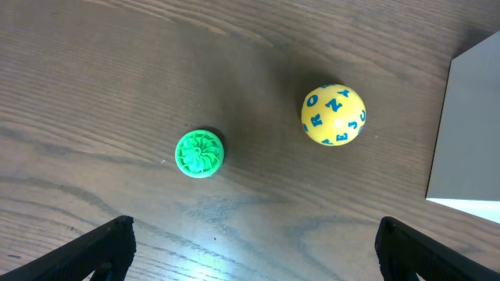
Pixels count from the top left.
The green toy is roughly 0.051 m across.
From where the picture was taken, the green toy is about 0.269 m away.
